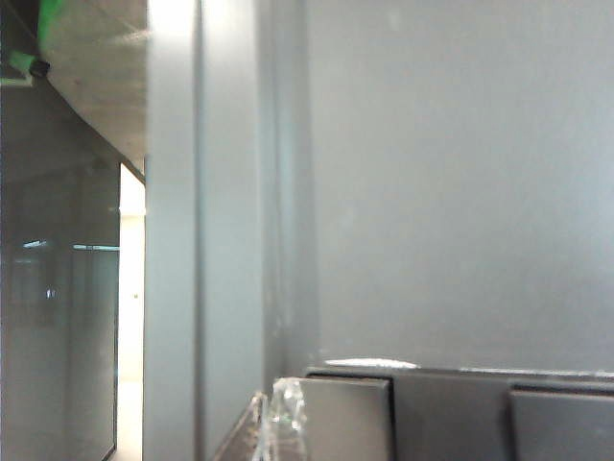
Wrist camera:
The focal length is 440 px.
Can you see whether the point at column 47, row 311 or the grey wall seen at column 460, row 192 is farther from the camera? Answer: The point at column 47, row 311.
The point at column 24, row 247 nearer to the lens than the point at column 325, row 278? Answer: No.
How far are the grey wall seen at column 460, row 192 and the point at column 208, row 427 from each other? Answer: 4.0 inches.
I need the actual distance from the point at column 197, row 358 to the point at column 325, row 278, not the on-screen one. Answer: 2.0 inches.
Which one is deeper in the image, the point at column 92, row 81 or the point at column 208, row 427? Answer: The point at column 92, row 81.
